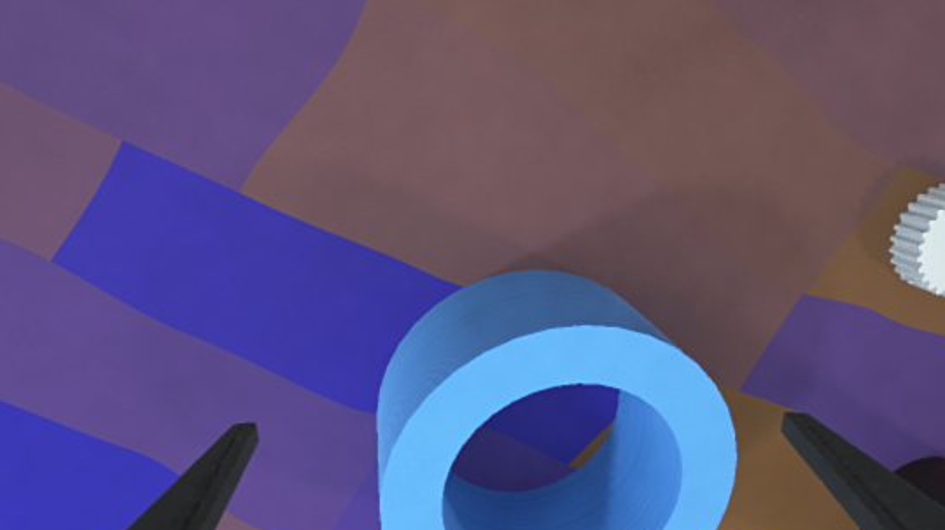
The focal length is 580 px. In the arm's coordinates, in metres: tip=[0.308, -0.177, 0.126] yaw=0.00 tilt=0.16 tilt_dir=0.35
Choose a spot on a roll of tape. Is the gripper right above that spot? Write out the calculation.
Roll of tape: at (576, 520)
Spot straight below the gripper: (451, 269)
Offset right in the picture ≈ 0.041 m
Offset up in the picture ≈ -0.094 m
Picture right, in the arm's axes = (cos(yaw), sin(yaw)) = (cos(0.00), sin(0.00)) = (1.000, 0.000)
Picture up, in the arm's axes = (-sin(yaw), cos(yaw)) = (0.000, 1.000)
Move = offset right × picture right + offset up × picture up = 0.041 × (1.000, 0.000) + (-0.094) × (0.000, 1.000) = (0.041, -0.094) m
Target = tip + move = (0.308, -0.177) + (0.041, -0.094) = (0.349, -0.271) m
Length of the move = √(0.041² + (-0.094)²) = 0.103 m
Lined up (within 0.02 m)? 0.103 ≥ 0.02, so no
